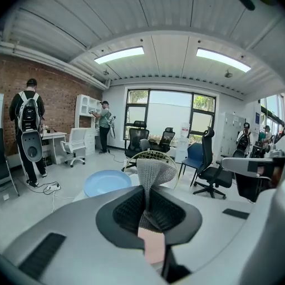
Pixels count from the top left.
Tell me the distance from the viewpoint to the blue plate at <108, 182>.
44.2 centimetres.
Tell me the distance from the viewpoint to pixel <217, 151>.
206.2 centimetres.
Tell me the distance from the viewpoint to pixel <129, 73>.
249.5 centimetres.
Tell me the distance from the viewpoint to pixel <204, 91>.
220.8 centimetres.
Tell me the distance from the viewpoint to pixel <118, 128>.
331.1 centimetres.
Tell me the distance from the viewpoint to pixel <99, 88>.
293.1 centimetres.
